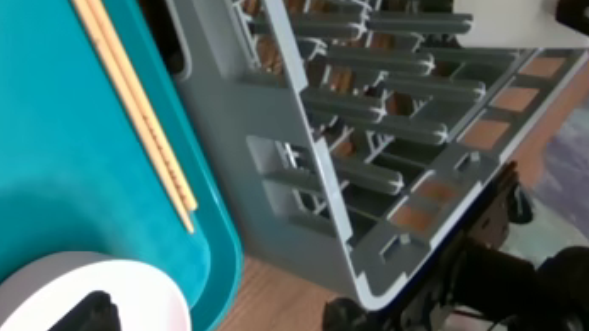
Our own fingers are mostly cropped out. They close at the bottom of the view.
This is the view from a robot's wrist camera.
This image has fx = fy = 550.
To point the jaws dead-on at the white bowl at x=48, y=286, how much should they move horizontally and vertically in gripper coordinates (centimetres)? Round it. 8 cm to the left / 10 cm down
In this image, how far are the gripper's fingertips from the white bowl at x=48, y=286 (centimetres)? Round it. approx 18 cm
